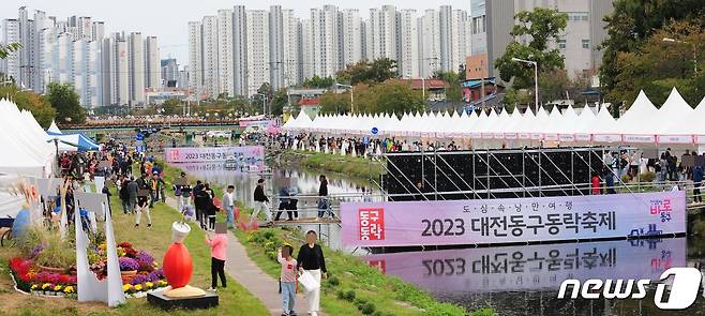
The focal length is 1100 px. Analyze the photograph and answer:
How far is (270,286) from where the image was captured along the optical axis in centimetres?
2294

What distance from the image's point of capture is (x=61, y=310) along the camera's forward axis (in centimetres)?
1870

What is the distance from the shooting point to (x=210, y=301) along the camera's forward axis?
18.8 meters

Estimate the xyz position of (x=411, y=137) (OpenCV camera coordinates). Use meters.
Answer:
(4.17, -1.43, 76.81)

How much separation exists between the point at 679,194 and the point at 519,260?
680cm

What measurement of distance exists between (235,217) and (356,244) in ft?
15.3

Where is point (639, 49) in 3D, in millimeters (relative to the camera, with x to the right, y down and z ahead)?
(18167, -6859, 69438)

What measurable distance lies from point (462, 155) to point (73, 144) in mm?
21006

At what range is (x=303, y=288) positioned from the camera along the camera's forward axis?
67.4 ft

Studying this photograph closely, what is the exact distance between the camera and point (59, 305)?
19188 millimetres

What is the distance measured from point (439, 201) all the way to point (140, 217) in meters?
9.55

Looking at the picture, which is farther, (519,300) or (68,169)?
(68,169)

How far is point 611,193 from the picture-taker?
3650 centimetres

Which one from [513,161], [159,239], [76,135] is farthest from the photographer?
[76,135]

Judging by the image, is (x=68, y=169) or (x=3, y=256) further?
(x=68, y=169)

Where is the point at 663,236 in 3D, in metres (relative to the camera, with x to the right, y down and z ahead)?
(9.94, 2.50, 35.00)

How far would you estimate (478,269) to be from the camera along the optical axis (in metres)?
30.4

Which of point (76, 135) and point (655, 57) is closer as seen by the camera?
point (76, 135)

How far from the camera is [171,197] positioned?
49.4 m

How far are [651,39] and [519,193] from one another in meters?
32.3

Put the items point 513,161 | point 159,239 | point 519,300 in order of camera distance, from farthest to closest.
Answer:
point 513,161 → point 159,239 → point 519,300

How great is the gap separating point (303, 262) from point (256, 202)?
1676cm

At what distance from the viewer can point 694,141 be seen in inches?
1663
